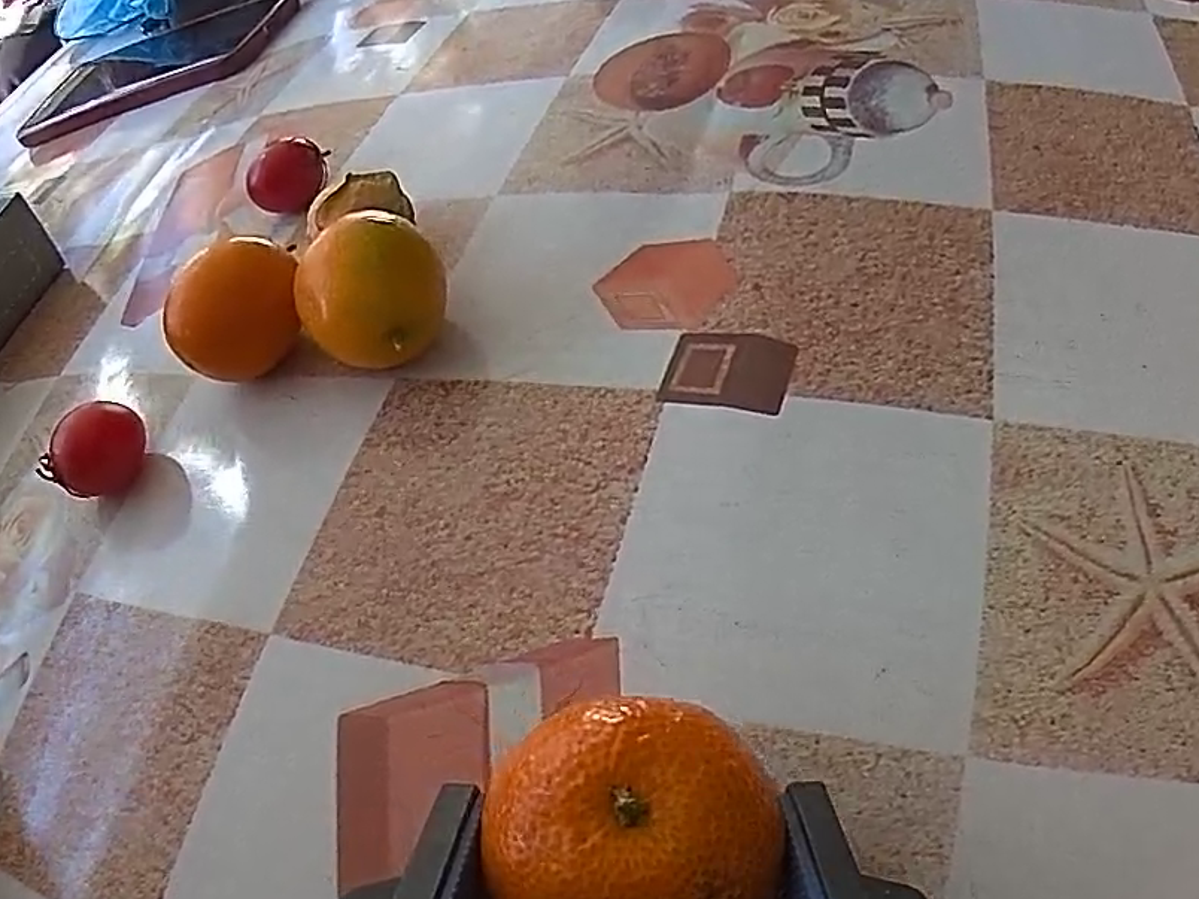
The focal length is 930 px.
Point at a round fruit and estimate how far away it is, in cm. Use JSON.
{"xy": [636, 847], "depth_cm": 10.0}
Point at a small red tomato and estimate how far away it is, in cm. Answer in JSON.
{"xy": [97, 445], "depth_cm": 19.1}
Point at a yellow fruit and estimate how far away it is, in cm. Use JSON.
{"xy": [370, 289], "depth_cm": 18.1}
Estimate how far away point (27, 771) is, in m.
0.17
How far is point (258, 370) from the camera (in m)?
0.20
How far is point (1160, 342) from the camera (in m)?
0.16
